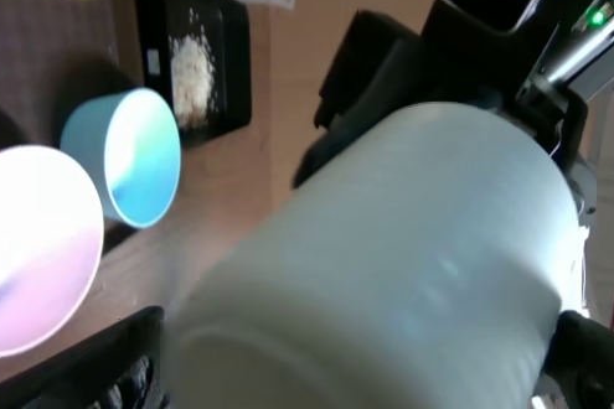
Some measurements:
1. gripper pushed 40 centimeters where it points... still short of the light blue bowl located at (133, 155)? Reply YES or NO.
NO
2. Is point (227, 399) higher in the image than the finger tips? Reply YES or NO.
NO
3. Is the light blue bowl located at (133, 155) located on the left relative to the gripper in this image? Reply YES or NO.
YES
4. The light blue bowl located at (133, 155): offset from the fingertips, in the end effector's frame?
left by 22.4 centimeters; down by 7.3 centimeters; forward by 29.5 centimeters
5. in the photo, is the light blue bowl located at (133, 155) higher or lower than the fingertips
higher
